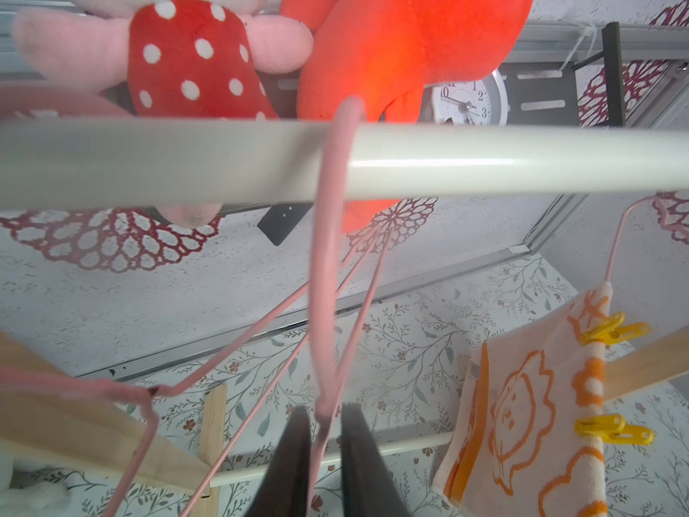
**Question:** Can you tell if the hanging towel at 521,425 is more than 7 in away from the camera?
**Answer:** Yes

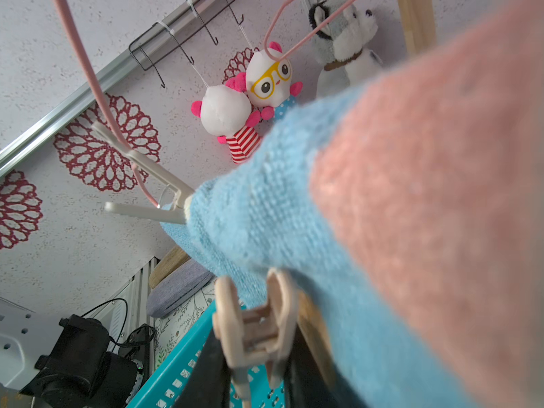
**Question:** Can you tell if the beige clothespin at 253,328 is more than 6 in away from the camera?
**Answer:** No

